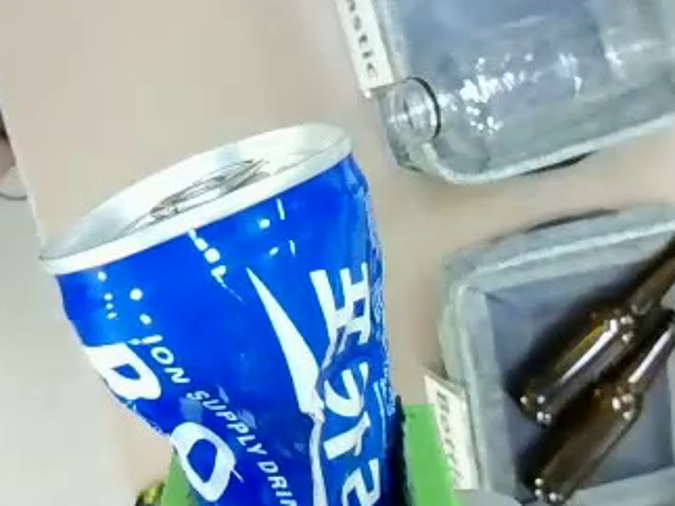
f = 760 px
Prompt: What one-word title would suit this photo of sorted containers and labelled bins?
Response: Recycling

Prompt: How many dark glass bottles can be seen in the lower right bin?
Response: There are two dark glass bottles.

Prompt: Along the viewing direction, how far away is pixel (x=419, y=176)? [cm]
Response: approximately 60.9 centimetres

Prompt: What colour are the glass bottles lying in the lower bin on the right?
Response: The bottles are brown.

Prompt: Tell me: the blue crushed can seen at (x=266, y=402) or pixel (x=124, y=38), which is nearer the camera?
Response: the blue crushed can seen at (x=266, y=402)

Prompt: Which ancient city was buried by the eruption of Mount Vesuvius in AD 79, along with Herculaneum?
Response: Pompeii

